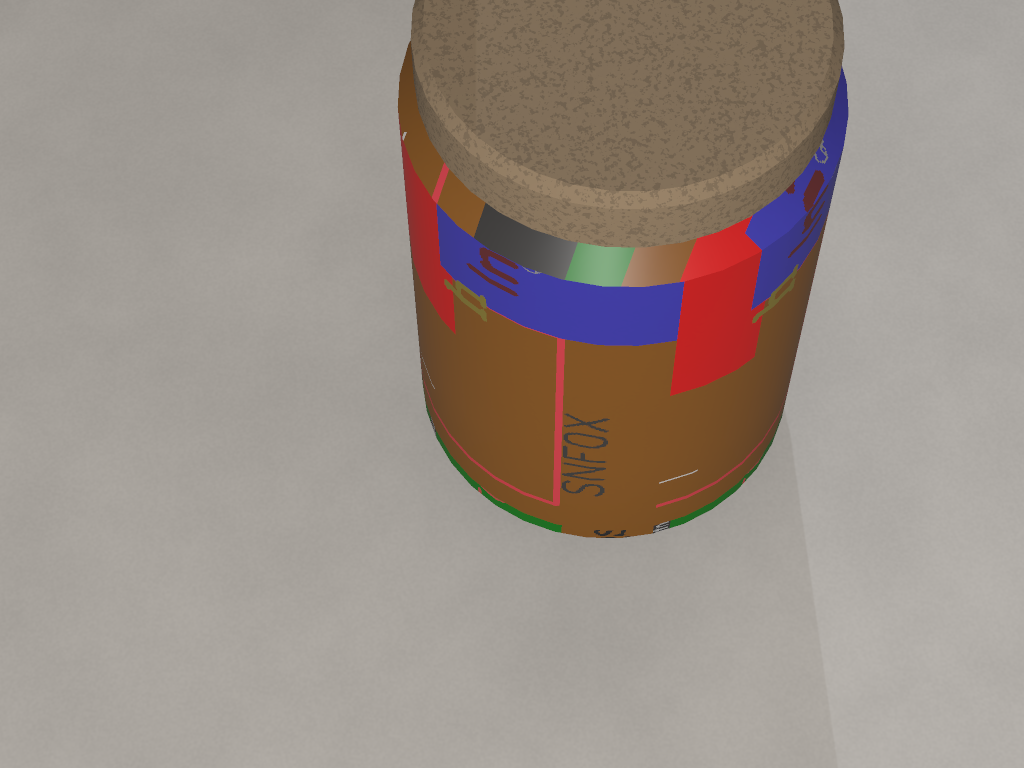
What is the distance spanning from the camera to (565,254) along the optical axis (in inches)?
13.35

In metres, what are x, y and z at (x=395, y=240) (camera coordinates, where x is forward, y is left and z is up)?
(0.466, 0.026, 0.032)

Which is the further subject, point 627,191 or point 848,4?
point 848,4

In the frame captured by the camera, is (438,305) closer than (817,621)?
Yes

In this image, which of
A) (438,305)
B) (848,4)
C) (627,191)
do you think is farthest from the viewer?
(848,4)

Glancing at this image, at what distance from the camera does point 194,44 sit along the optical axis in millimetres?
493

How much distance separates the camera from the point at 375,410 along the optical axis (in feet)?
1.464

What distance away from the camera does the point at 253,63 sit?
0.490 m

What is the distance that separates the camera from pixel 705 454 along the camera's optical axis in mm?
402

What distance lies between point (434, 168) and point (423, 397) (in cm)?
10.7

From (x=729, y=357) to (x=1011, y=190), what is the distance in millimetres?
131

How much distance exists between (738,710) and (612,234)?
0.123 meters

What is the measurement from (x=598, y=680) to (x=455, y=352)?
0.076 metres

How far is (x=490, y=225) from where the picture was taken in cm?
34.2

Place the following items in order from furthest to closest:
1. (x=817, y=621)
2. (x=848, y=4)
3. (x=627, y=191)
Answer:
1. (x=848, y=4)
2. (x=817, y=621)
3. (x=627, y=191)

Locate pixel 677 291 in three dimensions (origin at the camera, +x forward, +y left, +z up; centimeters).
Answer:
(34.2, -2.7, 1.5)

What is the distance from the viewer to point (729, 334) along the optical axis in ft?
1.190

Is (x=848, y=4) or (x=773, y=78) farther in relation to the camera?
(x=848, y=4)

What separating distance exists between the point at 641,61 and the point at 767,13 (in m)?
0.023

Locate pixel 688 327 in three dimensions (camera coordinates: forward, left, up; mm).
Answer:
(354, -30, 9)

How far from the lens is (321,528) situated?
433mm

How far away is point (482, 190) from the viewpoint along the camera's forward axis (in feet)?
1.105

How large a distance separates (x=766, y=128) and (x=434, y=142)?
0.054 metres
